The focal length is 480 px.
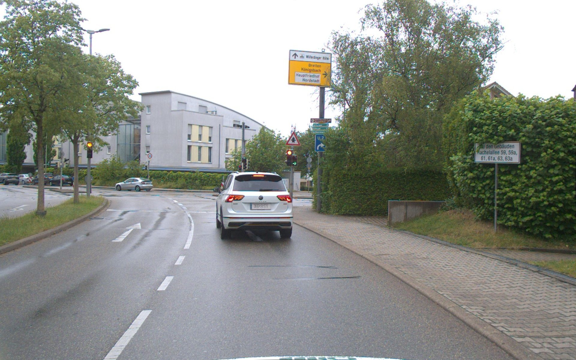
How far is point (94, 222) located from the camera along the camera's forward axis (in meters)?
15.9

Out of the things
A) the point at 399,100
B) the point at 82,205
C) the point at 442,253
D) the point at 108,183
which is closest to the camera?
the point at 442,253

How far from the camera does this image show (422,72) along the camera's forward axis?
18660 mm

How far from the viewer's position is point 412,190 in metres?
19.2

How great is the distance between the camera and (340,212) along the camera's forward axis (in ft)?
65.9

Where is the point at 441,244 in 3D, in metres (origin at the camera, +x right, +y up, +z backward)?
(3.28, -1.42, -10.69)

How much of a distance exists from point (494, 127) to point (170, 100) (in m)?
61.1

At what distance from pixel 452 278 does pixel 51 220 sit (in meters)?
12.1

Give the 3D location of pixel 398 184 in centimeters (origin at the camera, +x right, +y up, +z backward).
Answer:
(425, -29, -1940)

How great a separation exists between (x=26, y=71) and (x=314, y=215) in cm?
1141

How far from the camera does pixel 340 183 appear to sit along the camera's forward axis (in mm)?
20075

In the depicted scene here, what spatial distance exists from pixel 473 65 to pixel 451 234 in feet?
25.8

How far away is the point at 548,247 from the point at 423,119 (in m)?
9.15

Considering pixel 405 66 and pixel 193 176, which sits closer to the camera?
pixel 405 66

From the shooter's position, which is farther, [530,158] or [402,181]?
[402,181]

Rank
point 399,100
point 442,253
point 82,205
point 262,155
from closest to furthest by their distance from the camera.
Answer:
point 442,253 < point 399,100 < point 82,205 < point 262,155

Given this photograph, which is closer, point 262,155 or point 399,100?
point 399,100

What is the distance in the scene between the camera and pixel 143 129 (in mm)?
70466

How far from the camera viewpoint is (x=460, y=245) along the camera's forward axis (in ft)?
33.8

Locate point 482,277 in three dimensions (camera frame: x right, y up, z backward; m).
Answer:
(2.90, -1.46, -7.40)

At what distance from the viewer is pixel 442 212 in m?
13.8

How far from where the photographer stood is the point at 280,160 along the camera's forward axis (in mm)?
54765

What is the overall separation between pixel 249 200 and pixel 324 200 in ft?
33.8
